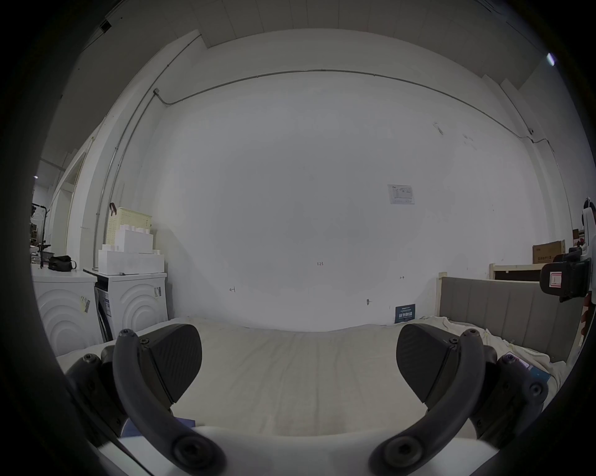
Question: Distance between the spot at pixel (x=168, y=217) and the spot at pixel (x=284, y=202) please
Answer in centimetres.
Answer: 112.1 cm

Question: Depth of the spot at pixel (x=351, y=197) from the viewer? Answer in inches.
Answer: 48.5 in

